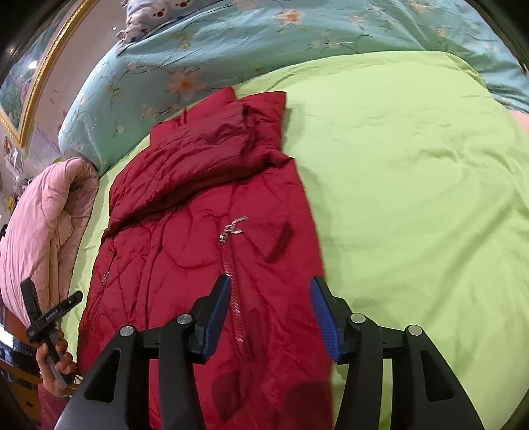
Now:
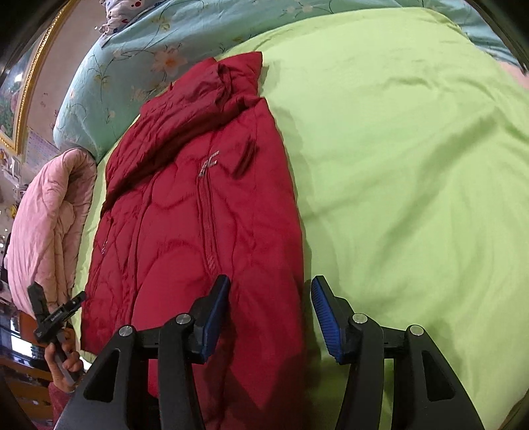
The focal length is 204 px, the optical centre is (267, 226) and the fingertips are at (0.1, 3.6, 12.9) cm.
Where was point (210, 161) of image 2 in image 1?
[234, 227]
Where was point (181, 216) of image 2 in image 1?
[202, 284]
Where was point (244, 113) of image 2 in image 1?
[270, 172]
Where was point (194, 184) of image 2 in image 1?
[215, 247]
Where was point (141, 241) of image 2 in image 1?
[152, 293]
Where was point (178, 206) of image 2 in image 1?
[197, 270]
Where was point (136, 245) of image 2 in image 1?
[146, 295]
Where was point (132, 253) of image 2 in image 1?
[140, 302]
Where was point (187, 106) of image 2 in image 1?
[206, 149]
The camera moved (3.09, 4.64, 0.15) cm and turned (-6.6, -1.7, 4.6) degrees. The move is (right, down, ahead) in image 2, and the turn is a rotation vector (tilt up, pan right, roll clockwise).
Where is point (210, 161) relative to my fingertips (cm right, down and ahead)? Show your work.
Match in image 1: (234, 227)
Lens distortion: too large to triangulate
Depth by eye ≈ 19.8 cm
Right of the camera ≈ -6.0 cm
Down from the camera ≈ -6.8 cm
From the fingertips = (right, down, depth) − fingertips = (-6.0, -6.8, 19.8) − (0.1, 3.6, 12.9) = (-6.1, -10.4, 6.9) cm
Between the fingers? no
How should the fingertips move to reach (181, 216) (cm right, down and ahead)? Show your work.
Match in image 1: (202, 284)
Lens distortion: too large to triangulate
Depth by eye ≈ 18.3 cm
Right of the camera ≈ -8.3 cm
Down from the camera ≈ -1.0 cm
From the fingertips = (right, down, depth) − fingertips = (-8.3, -1.0, 18.3) − (0.1, 3.6, 12.9) = (-8.4, -4.6, 5.4) cm
Between the fingers? no
